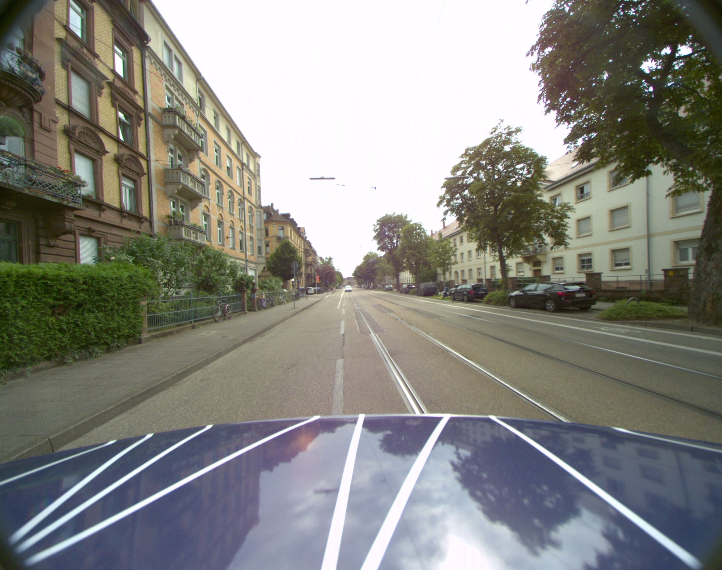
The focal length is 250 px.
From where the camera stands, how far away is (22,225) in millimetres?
9376

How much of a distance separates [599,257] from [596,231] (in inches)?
82.0

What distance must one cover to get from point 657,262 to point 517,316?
13.6 meters

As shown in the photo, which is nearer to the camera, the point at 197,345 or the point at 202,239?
the point at 197,345

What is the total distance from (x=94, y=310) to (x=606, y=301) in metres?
21.0

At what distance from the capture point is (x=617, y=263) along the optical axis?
19162 millimetres

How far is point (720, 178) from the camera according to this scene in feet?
20.1

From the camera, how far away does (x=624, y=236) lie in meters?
18.3

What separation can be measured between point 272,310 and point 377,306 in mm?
7397

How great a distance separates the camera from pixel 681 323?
773 centimetres

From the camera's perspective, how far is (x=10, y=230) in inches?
370

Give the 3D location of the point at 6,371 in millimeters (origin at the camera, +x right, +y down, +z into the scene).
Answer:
(-6028, 1418, 4289)

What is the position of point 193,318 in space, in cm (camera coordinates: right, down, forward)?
(-678, 123, 1018)

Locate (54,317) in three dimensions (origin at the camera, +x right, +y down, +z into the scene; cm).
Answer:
(-618, 59, 508)

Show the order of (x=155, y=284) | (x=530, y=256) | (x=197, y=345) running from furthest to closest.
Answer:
1. (x=530, y=256)
2. (x=155, y=284)
3. (x=197, y=345)

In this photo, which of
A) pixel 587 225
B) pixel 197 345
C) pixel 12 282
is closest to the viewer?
pixel 12 282

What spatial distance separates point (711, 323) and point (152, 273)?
53.4 feet

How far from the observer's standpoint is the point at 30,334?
4645 millimetres

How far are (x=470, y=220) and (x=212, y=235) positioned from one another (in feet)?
72.0

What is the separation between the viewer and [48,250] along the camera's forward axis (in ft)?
33.0

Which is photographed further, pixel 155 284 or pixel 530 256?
pixel 530 256

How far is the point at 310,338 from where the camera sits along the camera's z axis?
846 centimetres

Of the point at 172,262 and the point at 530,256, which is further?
the point at 530,256
